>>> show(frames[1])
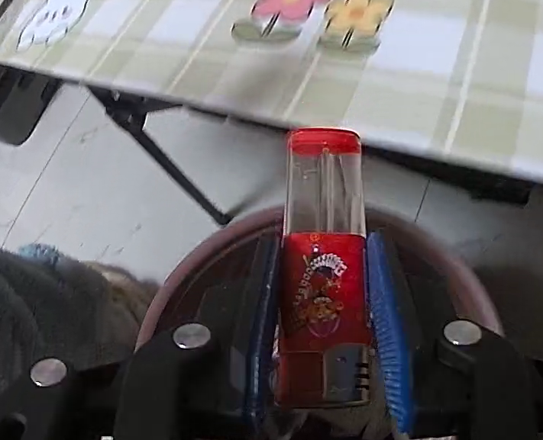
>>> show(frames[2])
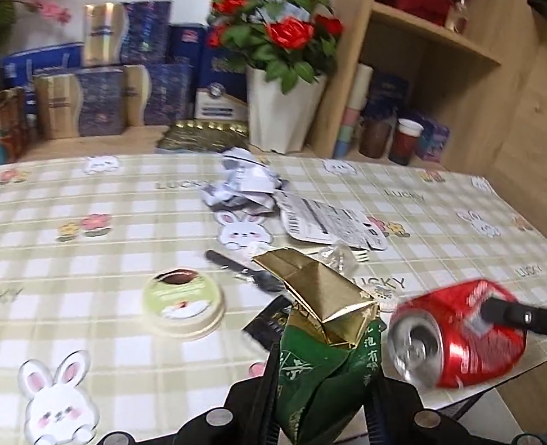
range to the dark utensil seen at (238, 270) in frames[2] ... 38.3cm
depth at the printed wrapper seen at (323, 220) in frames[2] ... 46.6cm
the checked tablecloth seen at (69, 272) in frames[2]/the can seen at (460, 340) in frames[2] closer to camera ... the can
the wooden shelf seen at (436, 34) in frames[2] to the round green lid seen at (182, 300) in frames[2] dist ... 76.8cm
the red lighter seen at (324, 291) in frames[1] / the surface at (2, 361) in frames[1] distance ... 35.7cm
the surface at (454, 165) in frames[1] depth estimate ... 15.5cm
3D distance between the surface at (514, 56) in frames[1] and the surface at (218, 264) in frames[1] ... 26.4cm
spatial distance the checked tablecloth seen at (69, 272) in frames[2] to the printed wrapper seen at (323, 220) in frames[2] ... 33.1cm
